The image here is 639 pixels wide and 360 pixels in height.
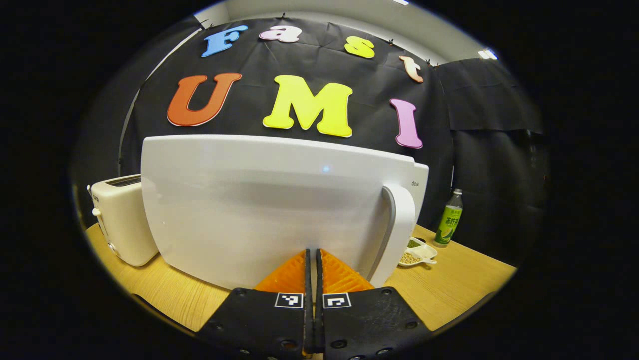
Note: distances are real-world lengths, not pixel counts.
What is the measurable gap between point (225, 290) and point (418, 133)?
0.905m

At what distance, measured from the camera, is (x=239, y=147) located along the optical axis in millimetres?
118

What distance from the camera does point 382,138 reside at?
59.8 cm

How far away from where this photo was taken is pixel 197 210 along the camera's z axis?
0.396 ft

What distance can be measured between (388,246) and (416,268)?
0.271 metres

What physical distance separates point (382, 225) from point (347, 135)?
49.5 centimetres

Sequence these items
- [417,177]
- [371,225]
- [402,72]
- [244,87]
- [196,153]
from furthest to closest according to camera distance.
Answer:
[402,72] > [244,87] > [417,177] > [371,225] > [196,153]

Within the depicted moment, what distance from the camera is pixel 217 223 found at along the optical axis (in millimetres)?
126

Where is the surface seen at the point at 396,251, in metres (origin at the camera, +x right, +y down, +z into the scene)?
(0.075, 0.075, 0.127)

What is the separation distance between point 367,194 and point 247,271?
16.0 centimetres

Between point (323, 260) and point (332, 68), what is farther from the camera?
point (332, 68)

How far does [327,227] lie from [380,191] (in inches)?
2.52

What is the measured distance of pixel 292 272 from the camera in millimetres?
99

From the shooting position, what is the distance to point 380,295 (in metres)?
0.060

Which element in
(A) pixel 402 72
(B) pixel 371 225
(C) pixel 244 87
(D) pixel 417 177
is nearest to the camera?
(B) pixel 371 225

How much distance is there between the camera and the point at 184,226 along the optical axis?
0.395 feet

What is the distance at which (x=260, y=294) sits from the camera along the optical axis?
0.204ft

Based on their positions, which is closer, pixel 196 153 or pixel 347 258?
pixel 196 153

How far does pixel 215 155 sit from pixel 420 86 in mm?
1080

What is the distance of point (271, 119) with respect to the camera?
511 mm

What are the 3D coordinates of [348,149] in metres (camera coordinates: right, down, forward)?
(0.026, -0.033, 0.135)

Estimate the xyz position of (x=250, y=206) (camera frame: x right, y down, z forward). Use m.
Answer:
(-0.059, 0.024, 0.129)
